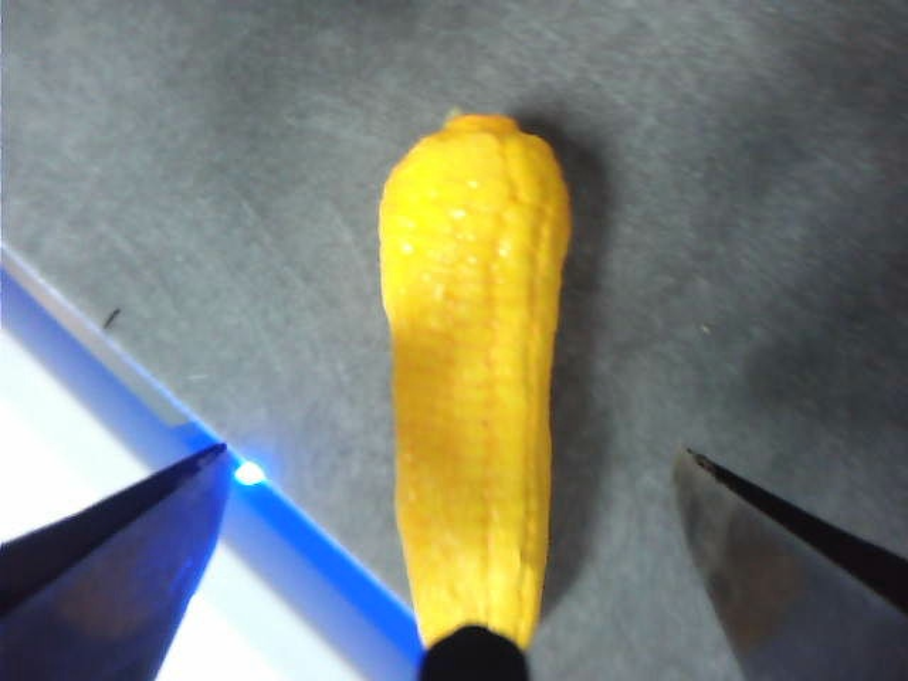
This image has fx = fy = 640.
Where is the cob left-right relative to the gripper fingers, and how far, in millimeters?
right by 1 mm
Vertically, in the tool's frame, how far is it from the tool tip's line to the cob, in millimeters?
up by 17 mm
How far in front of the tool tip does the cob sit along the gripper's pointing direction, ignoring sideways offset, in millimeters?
18 mm
